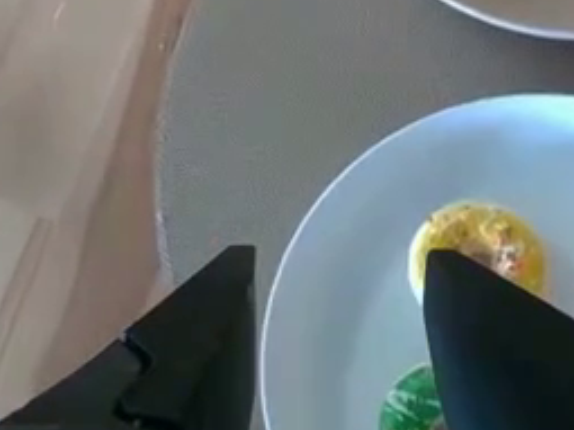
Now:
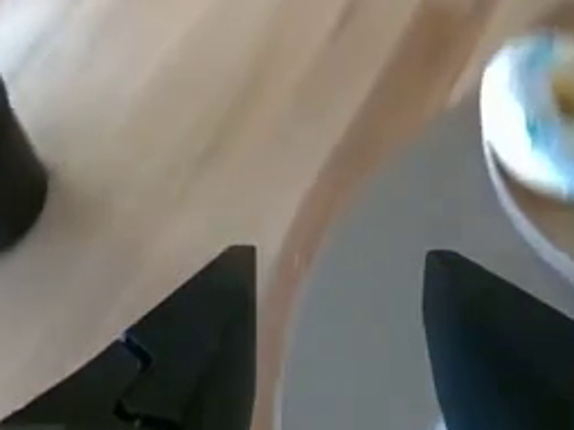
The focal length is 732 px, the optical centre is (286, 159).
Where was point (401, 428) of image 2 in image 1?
[291, 206]
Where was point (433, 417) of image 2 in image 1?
[323, 188]
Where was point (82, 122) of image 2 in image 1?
out of view
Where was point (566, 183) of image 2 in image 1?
out of view
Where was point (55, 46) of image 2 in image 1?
out of view
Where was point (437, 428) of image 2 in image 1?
[322, 199]
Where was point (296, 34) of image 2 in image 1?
out of view
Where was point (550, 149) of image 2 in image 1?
out of view
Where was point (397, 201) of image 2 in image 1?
out of view
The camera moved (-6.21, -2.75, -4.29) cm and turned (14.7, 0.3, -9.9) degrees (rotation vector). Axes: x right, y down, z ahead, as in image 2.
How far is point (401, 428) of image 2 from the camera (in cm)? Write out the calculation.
Match in image 1: (291, 206)
Lens distortion: small
Without the rotation = (291, 206) rotated by (-14.7, -0.3, 9.9) degrees = (262, 401)
Parallax in x = 262 - 401 = -139 px
Pixels from centre = 262 - 286 = -24 px
Depth = (focal length * move right - pixels from centre * move ahead) / parallax = (732 * (-6.21) - (-24) * (-4.29)) / (-139) = (-4545.72 - 102.96) / (-139) = -4648.68 / (-139) = 33.4 cm
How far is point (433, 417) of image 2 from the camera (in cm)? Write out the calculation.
Match in image 1: (323, 188)
Lens distortion: small
Without the rotation = (323, 188) rotated by (-14.7, -0.3, 9.9) degrees = (298, 387)
Parallax in x = 298 - 433 = -135 px
Pixels from centre = 298 - 286 = 12 px
Depth = (focal length * move right - pixels from centre * move ahead) / parallax = (732 * (-6.21) - 12 * (-4.29)) / (-135) = (-4545.72 - (-51.48)) / (-135) = -4494.24 / (-135) = 33.3 cm
